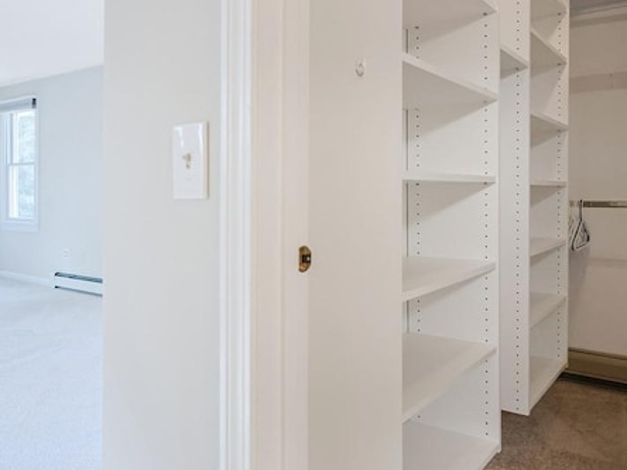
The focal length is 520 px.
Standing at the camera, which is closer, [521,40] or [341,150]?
[341,150]

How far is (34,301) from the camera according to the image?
4.87 m

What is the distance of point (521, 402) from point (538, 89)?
56.6 inches

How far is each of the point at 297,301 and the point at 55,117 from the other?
18.4 feet

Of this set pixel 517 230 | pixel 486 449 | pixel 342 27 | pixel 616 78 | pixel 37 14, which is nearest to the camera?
pixel 342 27

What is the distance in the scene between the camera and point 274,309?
80cm

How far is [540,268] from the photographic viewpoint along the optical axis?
2.58 metres

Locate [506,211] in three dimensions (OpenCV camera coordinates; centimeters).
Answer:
(75, -9, 200)

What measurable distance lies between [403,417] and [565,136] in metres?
1.83

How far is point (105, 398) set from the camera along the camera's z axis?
3.33 ft

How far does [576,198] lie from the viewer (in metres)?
2.81

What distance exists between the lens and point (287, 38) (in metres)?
0.80

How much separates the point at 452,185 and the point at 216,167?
108 cm

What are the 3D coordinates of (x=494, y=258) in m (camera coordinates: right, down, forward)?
(0.57, 0.08, 1.63)

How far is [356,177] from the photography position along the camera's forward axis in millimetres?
1053

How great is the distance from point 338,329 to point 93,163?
4.80 meters

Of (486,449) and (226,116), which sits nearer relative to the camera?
(226,116)

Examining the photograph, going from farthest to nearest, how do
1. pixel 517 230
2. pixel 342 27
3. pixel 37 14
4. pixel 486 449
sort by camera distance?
pixel 37 14 → pixel 517 230 → pixel 486 449 → pixel 342 27

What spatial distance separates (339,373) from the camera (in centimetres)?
107

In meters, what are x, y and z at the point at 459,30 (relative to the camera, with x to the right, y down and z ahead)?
(0.47, -0.65, 1.61)

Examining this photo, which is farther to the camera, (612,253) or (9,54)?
(9,54)

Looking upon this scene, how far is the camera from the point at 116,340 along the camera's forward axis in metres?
0.99

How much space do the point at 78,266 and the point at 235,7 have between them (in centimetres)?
522
